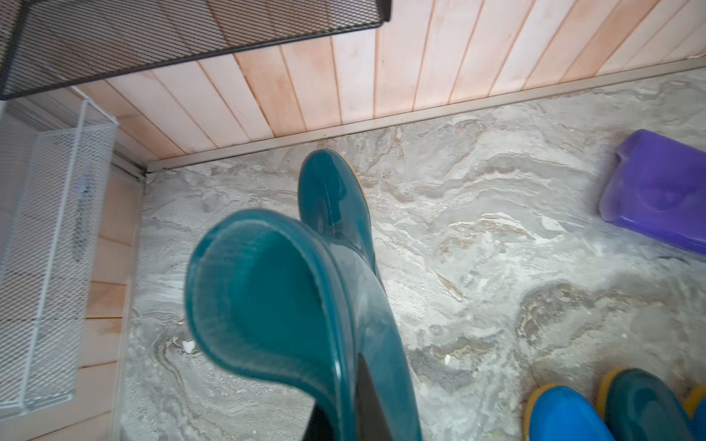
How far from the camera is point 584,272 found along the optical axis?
0.36 meters

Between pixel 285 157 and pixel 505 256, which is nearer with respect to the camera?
pixel 505 256

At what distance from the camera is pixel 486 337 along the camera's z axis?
1.127 feet

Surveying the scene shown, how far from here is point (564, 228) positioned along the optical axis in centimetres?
37.5

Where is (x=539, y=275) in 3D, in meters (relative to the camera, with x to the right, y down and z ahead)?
(0.281, 0.068, 0.359)

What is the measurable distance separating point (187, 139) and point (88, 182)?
0.547ft

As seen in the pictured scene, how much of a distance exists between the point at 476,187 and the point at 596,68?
317 millimetres

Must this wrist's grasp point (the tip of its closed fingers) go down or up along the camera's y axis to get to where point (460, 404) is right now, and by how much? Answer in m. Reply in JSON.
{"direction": "down", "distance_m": 0.169}

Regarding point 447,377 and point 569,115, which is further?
point 569,115

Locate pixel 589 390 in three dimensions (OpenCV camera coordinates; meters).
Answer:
(0.315, 0.200, 0.319)

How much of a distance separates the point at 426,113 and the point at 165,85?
1.359ft

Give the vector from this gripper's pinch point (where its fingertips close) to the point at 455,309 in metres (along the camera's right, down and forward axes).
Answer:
(0.156, 0.063, 0.261)

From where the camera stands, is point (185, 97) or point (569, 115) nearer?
point (185, 97)

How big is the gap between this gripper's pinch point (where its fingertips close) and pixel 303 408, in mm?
309

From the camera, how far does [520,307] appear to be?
0.35 metres

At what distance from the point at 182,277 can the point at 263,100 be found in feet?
0.97

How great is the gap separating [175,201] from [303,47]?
0.33 meters

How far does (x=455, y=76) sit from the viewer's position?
41.0 cm

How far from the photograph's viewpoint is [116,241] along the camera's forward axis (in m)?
0.41

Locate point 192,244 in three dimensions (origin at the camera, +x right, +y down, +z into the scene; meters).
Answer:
(-0.261, 0.030, 0.419)

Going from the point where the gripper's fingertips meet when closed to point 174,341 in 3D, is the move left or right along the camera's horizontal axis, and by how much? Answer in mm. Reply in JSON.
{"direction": "left", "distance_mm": 262}

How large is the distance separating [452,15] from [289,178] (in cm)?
32.1

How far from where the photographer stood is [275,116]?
0.42 meters

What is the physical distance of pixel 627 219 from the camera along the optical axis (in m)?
0.33

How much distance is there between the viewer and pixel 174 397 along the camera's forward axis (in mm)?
353
